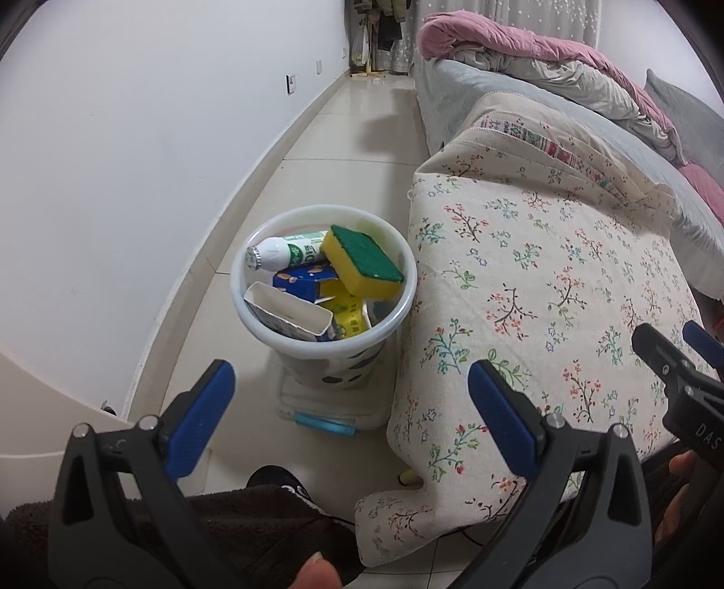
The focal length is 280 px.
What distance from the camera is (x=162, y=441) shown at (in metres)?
0.054

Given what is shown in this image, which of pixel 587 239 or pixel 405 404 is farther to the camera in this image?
pixel 587 239

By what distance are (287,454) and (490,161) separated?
0.570 meters

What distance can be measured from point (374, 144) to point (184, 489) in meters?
1.286

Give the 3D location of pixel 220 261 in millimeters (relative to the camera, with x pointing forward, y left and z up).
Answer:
(689, 348, 65)

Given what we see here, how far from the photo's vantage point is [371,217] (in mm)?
314

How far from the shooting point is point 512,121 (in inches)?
11.44

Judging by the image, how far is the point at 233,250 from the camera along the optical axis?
0.715 meters

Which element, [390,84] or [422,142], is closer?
[422,142]

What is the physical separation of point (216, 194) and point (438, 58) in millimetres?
910

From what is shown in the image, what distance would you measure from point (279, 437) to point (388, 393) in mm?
229

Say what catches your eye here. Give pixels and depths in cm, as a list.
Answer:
- blue carton (301,281): 27.9 cm
- white trash bin (290,338): 24.0 cm
- floral cloth (542,290): 23.1 cm
- open white box (290,313): 24.1 cm
- blue latch (325,425): 34.2 cm
- white bottle (285,252): 28.1 cm

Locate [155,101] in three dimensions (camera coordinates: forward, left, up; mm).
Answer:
(345, 372, 351)

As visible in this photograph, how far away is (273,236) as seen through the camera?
0.315 metres

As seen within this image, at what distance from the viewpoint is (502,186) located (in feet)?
1.083

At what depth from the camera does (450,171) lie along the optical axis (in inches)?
13.78

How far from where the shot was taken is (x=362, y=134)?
1.146m

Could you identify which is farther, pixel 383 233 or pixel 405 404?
pixel 383 233
